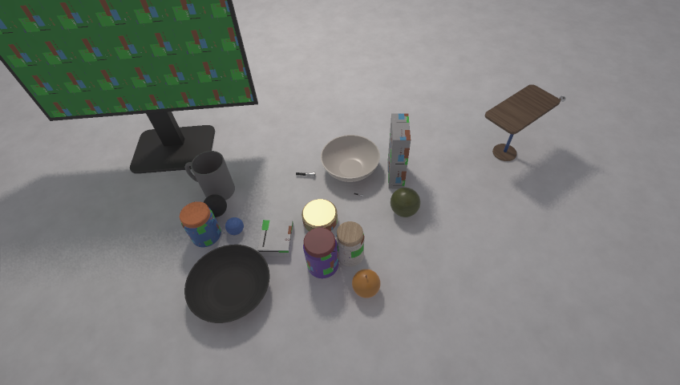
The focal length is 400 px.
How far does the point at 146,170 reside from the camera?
3.560ft

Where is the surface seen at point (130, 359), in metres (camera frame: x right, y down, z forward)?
(-0.415, 0.331, 0.787)

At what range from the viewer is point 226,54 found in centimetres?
91.5

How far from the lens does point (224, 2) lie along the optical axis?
0.822m

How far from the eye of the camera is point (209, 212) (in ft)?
2.919

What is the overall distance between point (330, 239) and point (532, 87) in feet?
2.116

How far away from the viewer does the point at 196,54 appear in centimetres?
90.9

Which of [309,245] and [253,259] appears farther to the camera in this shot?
[253,259]

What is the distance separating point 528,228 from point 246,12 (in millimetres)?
1342

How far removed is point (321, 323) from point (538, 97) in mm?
744

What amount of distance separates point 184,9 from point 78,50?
0.269 metres

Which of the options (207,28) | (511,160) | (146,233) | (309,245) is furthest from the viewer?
(511,160)

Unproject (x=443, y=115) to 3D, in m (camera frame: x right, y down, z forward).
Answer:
(0.310, -0.231, 1.187)

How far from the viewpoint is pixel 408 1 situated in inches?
63.58

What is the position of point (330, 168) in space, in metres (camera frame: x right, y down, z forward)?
(-0.024, -0.063, 1.055)

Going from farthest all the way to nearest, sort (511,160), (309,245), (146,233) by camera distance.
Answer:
1. (511,160)
2. (146,233)
3. (309,245)

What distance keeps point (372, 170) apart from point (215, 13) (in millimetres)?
498

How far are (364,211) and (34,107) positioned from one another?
114.0 cm

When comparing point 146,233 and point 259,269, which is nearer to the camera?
point 259,269

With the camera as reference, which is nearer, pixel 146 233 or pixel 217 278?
pixel 217 278

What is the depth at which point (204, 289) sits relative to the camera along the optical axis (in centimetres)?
86.1

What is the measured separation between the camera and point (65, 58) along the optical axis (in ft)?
2.932

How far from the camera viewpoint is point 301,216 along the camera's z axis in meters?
0.944
